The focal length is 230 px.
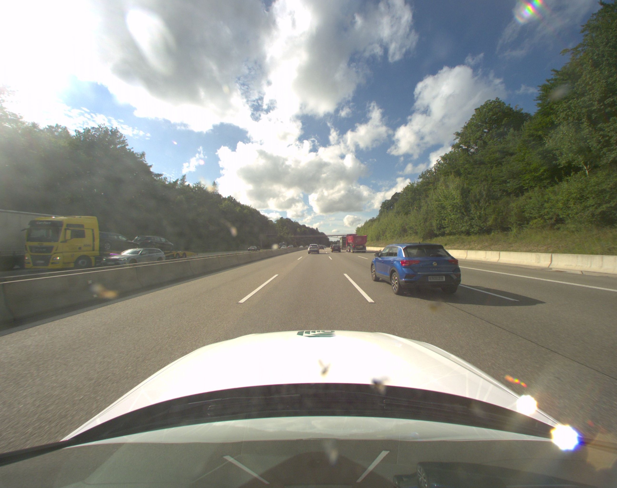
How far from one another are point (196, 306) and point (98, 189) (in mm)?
49963

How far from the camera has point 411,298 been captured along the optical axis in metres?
5.77

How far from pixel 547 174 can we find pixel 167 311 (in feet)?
125

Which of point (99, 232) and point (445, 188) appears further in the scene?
point (445, 188)

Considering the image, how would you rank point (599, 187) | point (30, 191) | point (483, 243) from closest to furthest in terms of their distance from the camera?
point (599, 187)
point (483, 243)
point (30, 191)

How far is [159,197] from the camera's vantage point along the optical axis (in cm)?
5594

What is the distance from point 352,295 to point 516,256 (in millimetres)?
14319

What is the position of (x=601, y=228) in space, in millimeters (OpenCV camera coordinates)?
(19000, -940, 15177)

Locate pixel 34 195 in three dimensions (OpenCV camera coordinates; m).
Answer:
(-33.64, -5.67, 27.86)

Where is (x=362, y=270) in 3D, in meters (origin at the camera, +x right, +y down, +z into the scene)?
(2.90, 1.61, 13.35)

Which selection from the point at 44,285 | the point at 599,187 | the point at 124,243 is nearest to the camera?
the point at 44,285

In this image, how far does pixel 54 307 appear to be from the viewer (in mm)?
5595

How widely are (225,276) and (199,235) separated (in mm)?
62820

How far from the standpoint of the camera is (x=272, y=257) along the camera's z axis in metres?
27.8

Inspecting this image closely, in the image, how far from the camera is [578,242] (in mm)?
15317

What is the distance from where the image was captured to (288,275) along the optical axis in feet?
38.4

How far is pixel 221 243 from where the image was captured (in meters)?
77.8

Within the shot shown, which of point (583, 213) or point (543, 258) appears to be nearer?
point (543, 258)

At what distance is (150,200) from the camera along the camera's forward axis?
208 ft

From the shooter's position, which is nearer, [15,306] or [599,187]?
[15,306]

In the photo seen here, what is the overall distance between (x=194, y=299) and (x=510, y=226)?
27.1 metres

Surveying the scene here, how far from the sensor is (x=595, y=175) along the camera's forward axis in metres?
15.5

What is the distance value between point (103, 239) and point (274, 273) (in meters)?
15.1
